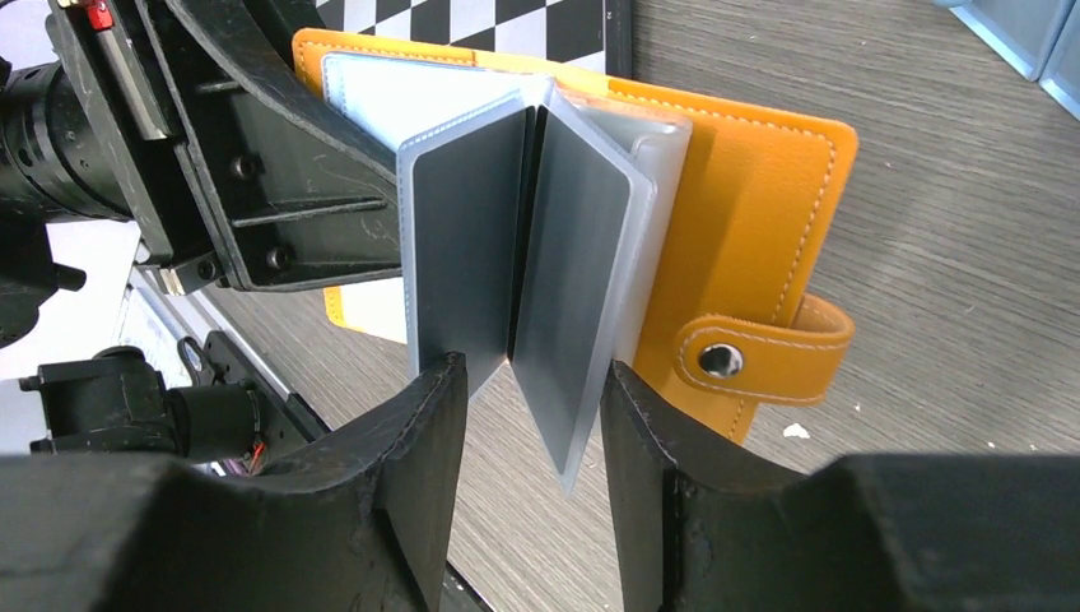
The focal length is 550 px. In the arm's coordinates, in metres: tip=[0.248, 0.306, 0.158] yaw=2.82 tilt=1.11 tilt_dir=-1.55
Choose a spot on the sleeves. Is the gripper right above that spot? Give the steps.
Sleeves: at (471, 242)
Where the gripper would land: (540, 369)
Error right in the picture ≈ 0.000 m
Error up in the picture ≈ 0.031 m
Picture right, in the arm's axes = (cos(yaw), sin(yaw)) = (cos(2.82), sin(2.82)) = (-0.949, 0.316)
Picture up, in the arm's axes = (-sin(yaw), cos(yaw)) = (-0.316, -0.949)
Move = error right × picture right + error up × picture up = 0.000 × (-0.949, 0.316) + 0.031 × (-0.316, -0.949) = (-0.010, -0.029) m
Target = tip + move = (0.248, 0.306) + (-0.010, -0.029) = (0.238, 0.277) m
Length of the move = √((-0.010)² + (-0.029)²) = 0.031 m
Lined up (within 0.02 m)? 0.031 ≥ 0.02, so no
